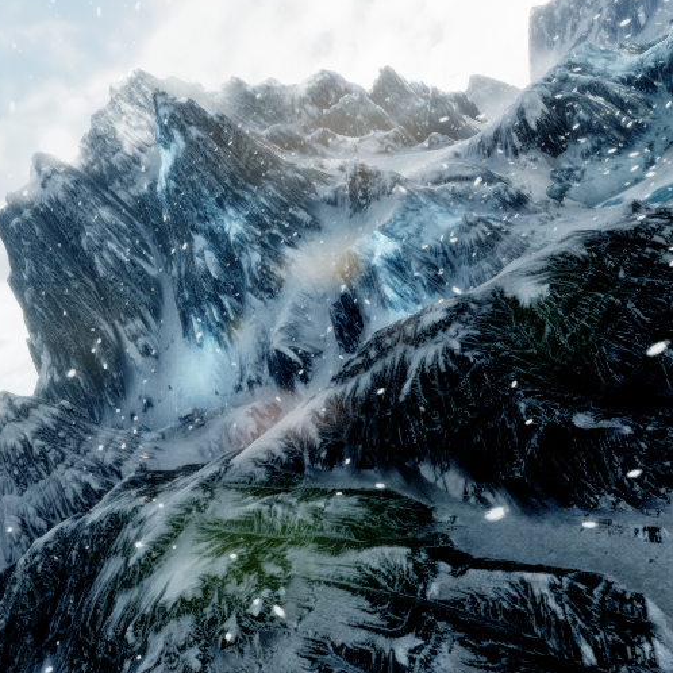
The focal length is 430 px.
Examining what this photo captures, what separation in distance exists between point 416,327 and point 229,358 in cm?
1777

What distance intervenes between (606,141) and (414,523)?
1866 cm

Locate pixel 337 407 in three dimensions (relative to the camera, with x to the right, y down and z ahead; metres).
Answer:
(-0.01, 1.14, 7.02)

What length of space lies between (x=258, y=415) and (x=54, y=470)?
744 centimetres

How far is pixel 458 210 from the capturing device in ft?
52.3

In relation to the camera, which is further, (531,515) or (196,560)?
(196,560)

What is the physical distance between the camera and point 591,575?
3542 millimetres

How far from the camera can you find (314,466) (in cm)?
631

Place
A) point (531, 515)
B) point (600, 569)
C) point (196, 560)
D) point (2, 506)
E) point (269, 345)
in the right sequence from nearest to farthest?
point (600, 569) → point (531, 515) → point (196, 560) → point (2, 506) → point (269, 345)

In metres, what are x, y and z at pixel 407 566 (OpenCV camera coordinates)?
(0.64, 2.12, 4.08)

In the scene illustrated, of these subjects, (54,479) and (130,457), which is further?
(130,457)

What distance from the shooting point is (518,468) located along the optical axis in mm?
4731

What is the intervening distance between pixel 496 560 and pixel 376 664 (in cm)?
141

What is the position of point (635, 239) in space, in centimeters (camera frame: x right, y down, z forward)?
(402, -132, 612)

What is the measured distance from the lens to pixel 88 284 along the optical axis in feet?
98.7

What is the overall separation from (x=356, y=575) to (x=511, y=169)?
19.0 metres

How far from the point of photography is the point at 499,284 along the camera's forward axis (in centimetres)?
660

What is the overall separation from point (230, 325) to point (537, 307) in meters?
19.3

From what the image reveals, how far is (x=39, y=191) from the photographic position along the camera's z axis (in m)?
33.6

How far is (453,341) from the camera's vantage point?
5934 millimetres

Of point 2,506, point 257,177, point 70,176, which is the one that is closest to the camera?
point 2,506

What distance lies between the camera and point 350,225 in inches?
865

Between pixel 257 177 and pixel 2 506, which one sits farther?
pixel 257 177
